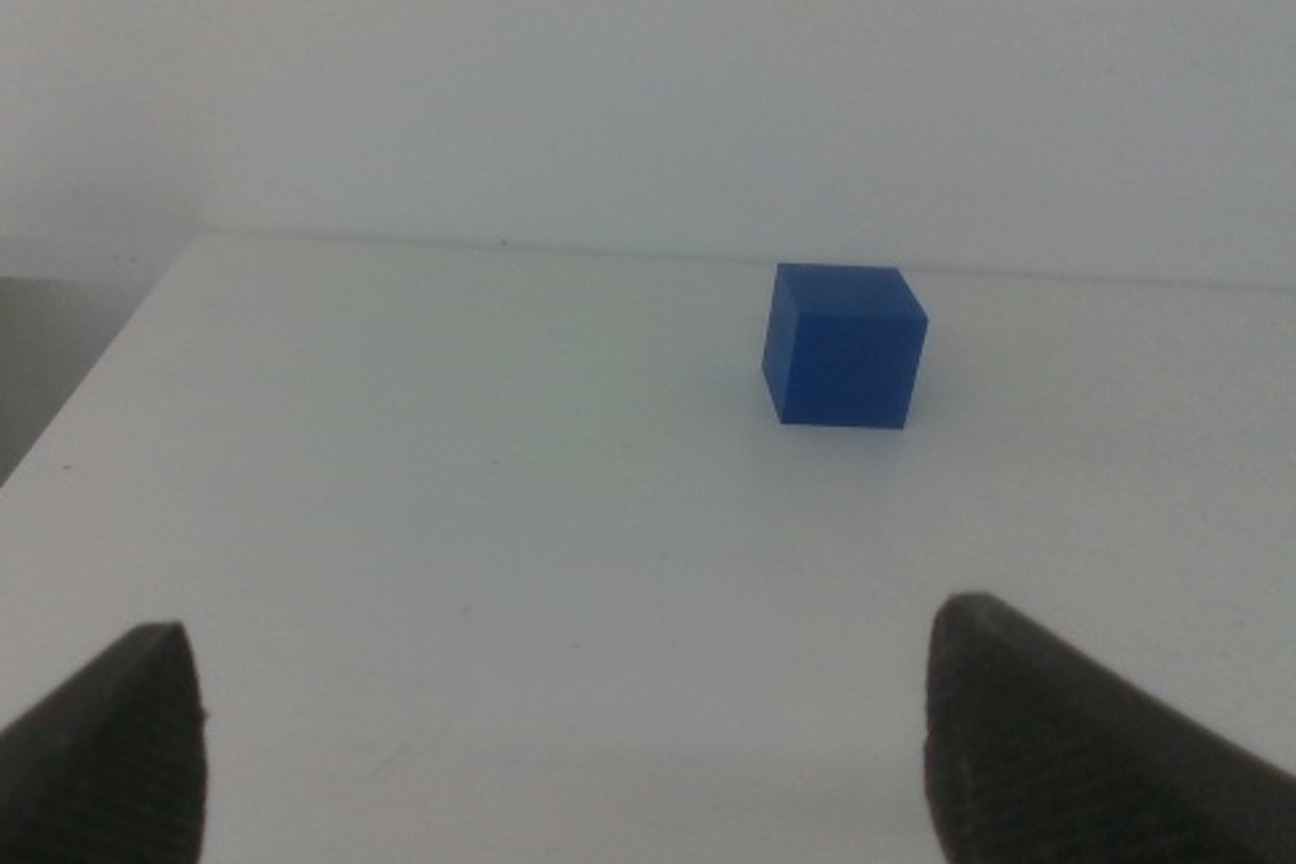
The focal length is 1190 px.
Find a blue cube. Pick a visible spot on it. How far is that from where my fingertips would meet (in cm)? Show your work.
Where the fingertips would meet: at (587, 682), depth: about 11.9 cm
Blue cube: at (849, 322), depth: about 46.2 cm
Ahead = object depth - fingertip depth = 46.2 - 11.9 = 34.3 cm
Right of the fingertips: about 11.2 cm
Down from the fingertips: about -5.7 cm
Distance = sqrt(ahead^2 + right^2 + down^2) = sqrt(34.3^2 + 11.2^2 + (-5.7)^2) = 36.5 cm
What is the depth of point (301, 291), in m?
0.595
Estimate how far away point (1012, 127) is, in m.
0.595
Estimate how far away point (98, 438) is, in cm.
47.1
